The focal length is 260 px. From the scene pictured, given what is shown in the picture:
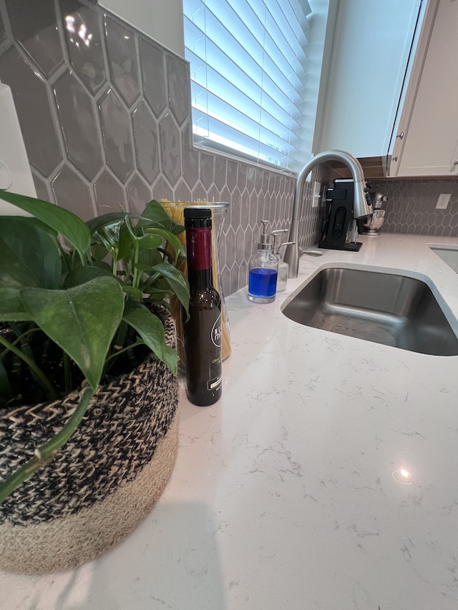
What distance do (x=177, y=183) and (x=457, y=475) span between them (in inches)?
25.0

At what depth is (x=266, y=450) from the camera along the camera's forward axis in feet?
1.07

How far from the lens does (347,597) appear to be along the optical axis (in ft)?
0.68

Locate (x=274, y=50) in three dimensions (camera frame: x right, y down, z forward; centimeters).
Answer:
(18, -98, 100)

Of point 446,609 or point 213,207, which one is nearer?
point 446,609

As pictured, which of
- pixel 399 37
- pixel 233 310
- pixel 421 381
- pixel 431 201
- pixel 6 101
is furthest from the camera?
pixel 431 201

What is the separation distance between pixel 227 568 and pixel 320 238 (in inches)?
65.8

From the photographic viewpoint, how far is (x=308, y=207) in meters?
1.42

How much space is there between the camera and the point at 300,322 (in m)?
0.98

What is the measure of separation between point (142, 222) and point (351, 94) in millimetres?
1790

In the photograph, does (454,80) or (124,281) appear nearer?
(124,281)

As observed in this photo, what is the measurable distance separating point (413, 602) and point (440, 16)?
2.50 m

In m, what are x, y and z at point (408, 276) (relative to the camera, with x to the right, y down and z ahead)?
(0.75, -0.12, 1.07)

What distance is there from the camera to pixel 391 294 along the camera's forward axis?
1.15m

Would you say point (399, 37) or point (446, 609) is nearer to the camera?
point (446, 609)

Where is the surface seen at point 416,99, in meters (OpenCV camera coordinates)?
(1.19, -1.31, 1.64)

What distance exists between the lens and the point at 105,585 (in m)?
0.21

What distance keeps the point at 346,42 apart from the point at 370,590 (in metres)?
2.09

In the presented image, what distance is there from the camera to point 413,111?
5.48ft

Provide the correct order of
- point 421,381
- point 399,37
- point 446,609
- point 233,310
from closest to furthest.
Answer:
1. point 446,609
2. point 421,381
3. point 233,310
4. point 399,37

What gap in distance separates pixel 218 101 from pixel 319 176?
91 centimetres

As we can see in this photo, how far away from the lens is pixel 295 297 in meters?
0.89

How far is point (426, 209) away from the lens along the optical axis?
86.2 inches
